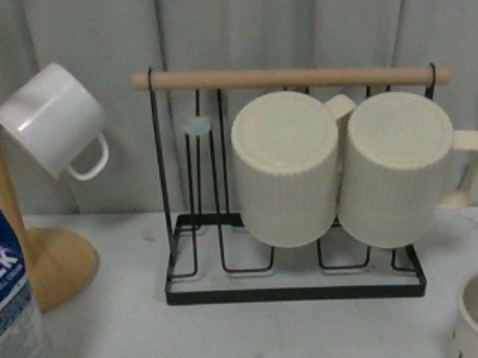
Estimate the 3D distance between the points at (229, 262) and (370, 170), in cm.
17.7
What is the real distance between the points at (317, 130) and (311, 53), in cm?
13.7
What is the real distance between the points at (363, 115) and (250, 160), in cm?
9.3
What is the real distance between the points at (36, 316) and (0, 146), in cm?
16.9
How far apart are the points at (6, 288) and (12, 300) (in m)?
0.009
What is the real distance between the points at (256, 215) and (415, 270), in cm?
18.0
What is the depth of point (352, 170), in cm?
42.8
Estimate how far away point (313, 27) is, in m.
0.51
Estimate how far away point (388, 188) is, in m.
0.42
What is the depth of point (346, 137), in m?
0.43
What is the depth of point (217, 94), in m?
0.52
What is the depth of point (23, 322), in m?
0.35
